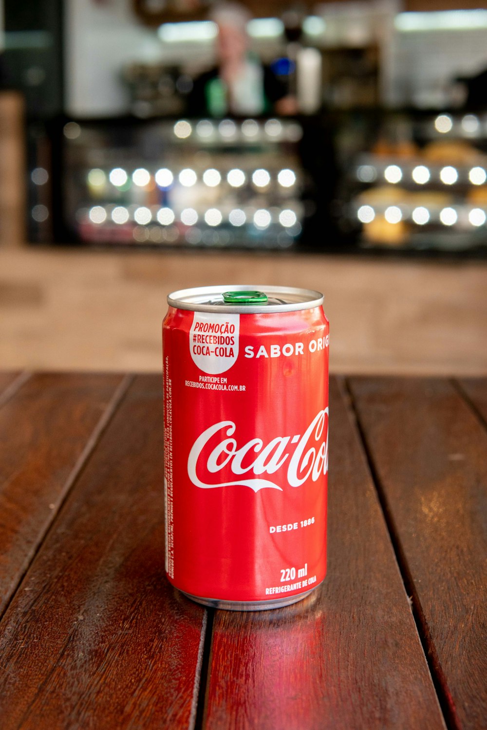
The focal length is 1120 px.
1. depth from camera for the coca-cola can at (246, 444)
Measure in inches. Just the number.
14.7
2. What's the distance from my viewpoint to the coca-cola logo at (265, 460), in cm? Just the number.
37.5
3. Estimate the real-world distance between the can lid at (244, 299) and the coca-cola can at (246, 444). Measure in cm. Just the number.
5.0
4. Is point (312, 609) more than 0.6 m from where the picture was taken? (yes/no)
No.
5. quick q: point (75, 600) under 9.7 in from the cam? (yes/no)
No.
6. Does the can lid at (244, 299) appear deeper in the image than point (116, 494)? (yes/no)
No.
